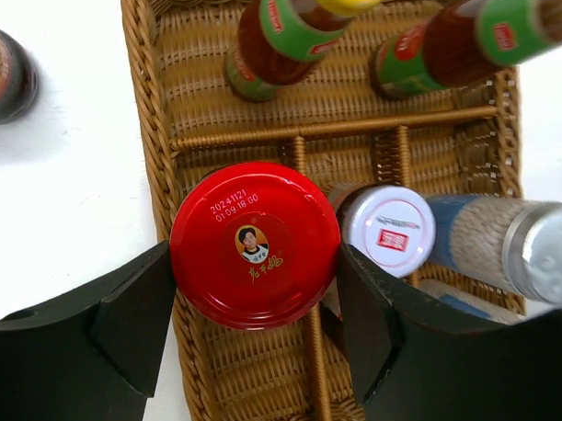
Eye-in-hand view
Give me the range from the camera to the spot at (127,171).
[A] 7.1 in
[B] 11.3 in

B

Going by depth from the camera, is the spot at (236,403) the nearer one relative to the spot at (223,268)?
[A] No
[B] Yes

A

Nearer to camera: the spot at (477,119), or the spot at (537,226)?
[A] the spot at (537,226)
[B] the spot at (477,119)

A

is the spot at (387,176) closer than 17 in to the camera
[A] Yes
[B] No

A

Give the depth of the spot at (217,194) relative to the camera.
[A] 8.9 in
[B] 4.8 in

B

